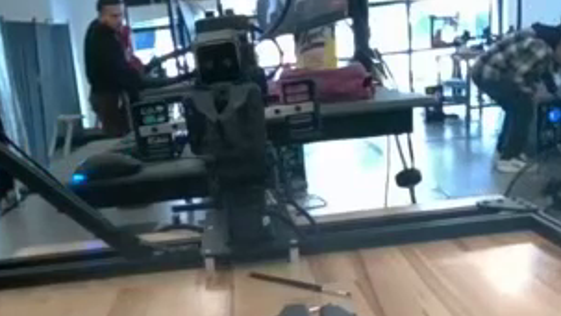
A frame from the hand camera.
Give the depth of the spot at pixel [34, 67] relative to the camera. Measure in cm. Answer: 510.3 cm
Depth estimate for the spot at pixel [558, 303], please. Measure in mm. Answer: 559 mm
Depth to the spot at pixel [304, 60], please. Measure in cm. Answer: 138.7 cm
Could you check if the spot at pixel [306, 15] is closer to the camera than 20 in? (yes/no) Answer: No
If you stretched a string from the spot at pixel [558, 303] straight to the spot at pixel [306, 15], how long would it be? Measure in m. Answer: 0.804 m
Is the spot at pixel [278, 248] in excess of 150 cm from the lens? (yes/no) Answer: No
